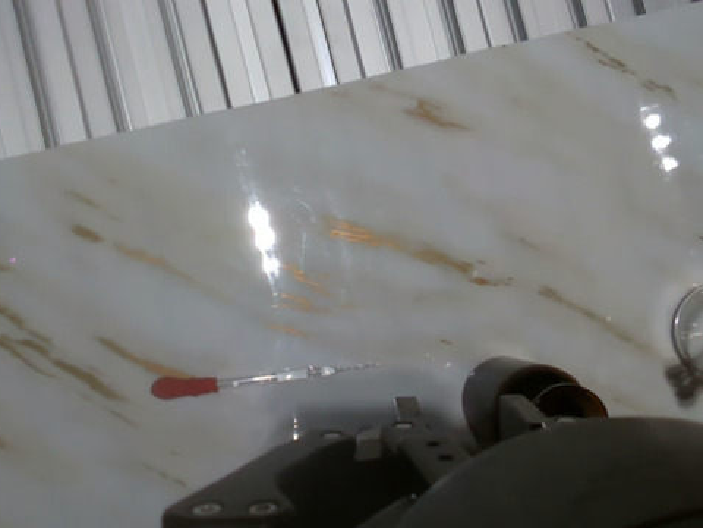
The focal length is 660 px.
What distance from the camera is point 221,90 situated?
437 mm

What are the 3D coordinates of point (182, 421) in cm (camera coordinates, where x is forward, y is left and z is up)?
(41.8, 10.7, -9.9)

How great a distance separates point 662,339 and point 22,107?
1.468 ft

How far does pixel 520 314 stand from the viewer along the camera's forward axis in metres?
0.444

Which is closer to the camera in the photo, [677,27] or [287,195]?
[287,195]

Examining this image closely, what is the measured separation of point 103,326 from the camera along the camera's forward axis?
1.370 ft

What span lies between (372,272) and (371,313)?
1.06 inches

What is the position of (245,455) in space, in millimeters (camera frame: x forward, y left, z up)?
(420, 67, -121)

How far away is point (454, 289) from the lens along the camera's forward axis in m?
0.441

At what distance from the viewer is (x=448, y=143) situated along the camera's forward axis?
44.8cm

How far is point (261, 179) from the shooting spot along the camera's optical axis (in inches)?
17.08

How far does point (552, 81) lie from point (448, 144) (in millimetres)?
86

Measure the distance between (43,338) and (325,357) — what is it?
176 millimetres

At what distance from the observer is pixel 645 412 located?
0.447 m

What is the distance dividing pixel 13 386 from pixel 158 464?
101 millimetres

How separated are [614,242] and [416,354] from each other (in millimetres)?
156

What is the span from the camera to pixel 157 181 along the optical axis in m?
0.428

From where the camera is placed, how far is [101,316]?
1.371 ft

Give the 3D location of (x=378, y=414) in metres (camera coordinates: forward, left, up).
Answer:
(0.430, -0.018, -0.098)

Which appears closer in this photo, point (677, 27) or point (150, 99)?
point (150, 99)
